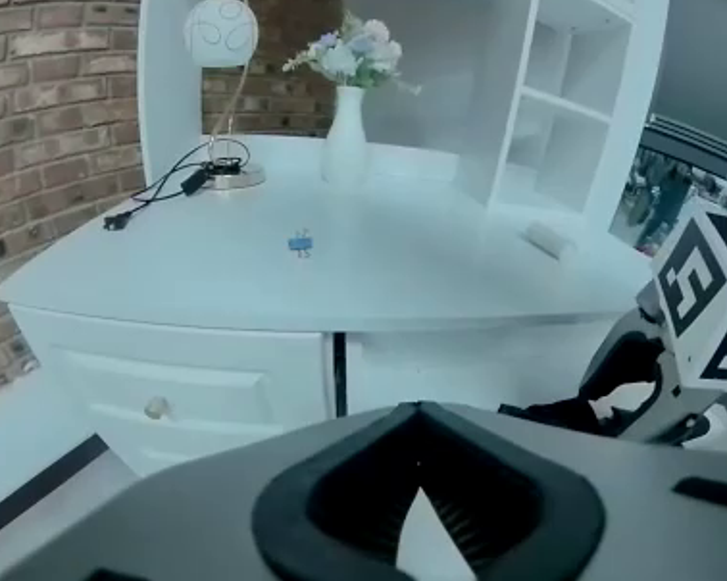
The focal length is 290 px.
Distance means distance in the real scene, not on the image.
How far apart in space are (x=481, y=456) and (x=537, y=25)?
36.49 inches

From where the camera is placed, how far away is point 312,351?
0.856ft

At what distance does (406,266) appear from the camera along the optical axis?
323mm

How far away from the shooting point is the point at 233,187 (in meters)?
0.524

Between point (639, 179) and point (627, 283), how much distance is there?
0.951 meters

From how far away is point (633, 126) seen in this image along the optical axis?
0.497 m

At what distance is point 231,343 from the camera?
0.826 feet

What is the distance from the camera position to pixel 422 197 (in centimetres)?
56.1

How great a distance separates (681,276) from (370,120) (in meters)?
0.884

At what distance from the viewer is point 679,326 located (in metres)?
0.101

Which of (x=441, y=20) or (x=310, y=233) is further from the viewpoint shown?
(x=441, y=20)

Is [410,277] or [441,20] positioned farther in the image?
[441,20]

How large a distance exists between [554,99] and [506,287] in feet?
1.455

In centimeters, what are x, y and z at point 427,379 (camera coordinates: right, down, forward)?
(8.0, 11.7, 36.5)

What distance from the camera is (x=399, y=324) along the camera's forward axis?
250mm

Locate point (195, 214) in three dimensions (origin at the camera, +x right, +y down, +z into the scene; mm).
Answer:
(-257, -108, 410)

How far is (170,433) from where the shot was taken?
13.38 inches

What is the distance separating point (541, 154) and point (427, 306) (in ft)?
2.418

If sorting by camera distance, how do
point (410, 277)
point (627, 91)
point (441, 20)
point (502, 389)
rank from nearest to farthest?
point (410, 277) < point (502, 389) < point (627, 91) < point (441, 20)

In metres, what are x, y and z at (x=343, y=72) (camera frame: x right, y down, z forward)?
(-0.051, -0.403, 0.457)

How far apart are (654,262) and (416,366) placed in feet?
0.965

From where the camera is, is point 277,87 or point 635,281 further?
point 277,87

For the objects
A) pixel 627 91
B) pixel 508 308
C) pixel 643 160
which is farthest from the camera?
pixel 643 160
